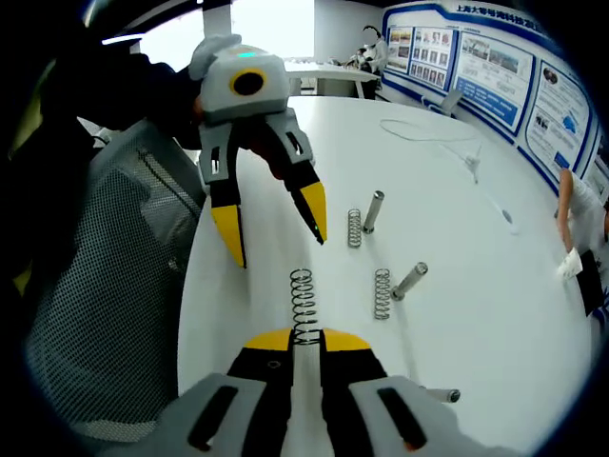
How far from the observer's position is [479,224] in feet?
0.854

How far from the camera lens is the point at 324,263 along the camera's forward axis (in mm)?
218

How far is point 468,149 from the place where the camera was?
18.45 inches

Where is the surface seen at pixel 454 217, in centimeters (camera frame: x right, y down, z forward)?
(24.2, -2.8, 26.7)

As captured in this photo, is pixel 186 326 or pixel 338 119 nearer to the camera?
pixel 186 326

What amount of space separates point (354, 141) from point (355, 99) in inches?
17.59

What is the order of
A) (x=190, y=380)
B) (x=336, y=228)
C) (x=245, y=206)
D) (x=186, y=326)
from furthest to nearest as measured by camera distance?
(x=245, y=206) > (x=336, y=228) > (x=186, y=326) > (x=190, y=380)

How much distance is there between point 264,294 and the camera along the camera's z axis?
0.637ft

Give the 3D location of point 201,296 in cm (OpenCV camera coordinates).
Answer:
(-11.6, 6.7, 18.9)

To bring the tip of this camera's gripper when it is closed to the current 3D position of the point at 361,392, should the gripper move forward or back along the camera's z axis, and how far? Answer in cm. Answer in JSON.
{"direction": "back", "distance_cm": 7.7}

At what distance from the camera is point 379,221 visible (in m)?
0.257

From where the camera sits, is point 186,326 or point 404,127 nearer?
point 186,326

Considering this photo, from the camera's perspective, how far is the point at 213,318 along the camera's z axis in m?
0.175

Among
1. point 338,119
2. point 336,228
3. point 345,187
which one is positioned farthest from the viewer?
point 338,119

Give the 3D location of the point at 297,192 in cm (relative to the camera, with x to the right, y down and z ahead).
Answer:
(-0.9, -3.4, 16.0)

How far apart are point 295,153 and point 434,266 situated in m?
0.207

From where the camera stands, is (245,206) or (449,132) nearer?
(245,206)

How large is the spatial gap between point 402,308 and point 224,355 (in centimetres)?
18.4

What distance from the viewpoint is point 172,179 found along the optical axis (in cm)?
25.2

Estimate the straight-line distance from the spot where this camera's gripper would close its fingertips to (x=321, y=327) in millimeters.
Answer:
55

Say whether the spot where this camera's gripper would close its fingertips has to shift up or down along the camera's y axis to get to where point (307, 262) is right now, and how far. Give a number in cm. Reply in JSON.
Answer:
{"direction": "up", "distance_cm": 3.2}

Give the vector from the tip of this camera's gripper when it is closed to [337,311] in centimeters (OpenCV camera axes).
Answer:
(2.4, 1.3, 5.9)

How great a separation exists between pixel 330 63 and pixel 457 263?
362.6 centimetres

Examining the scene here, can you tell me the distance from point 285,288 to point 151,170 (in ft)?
0.831

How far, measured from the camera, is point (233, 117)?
0.483ft

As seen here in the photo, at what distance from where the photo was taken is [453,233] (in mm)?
246

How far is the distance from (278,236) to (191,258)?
114 mm
